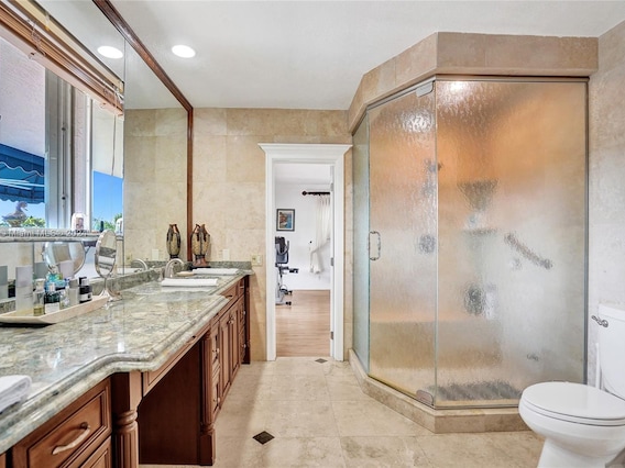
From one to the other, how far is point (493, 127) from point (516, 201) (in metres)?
0.51

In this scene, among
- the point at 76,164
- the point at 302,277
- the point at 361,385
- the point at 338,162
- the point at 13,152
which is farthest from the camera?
the point at 302,277

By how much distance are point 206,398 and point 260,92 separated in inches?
96.2

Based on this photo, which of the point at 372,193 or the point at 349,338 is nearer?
the point at 372,193

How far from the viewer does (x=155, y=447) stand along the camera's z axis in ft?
5.46

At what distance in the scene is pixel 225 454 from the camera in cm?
178

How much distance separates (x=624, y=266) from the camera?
1.91m

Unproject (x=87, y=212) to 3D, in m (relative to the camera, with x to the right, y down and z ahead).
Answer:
(-1.19, -0.11, 1.59)

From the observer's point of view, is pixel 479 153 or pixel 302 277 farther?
pixel 302 277

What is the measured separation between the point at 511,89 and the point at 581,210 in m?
0.93

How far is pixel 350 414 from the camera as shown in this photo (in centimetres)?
223

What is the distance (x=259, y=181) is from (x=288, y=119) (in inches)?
27.7

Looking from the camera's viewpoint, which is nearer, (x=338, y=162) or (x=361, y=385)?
(x=361, y=385)

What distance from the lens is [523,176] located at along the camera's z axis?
2.12m

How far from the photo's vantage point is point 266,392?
2.50 m

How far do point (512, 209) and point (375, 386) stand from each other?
5.28ft

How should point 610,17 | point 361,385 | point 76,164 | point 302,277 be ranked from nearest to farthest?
point 76,164
point 610,17
point 361,385
point 302,277

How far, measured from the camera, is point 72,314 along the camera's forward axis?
4.15 feet

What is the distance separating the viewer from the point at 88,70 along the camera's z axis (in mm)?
1592

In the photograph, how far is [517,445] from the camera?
6.46 ft

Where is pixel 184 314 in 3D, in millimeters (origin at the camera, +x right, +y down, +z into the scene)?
(-578, 364, 1375)

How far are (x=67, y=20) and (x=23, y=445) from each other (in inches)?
70.0

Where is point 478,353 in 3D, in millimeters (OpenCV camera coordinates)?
(1093, 792, 2118)
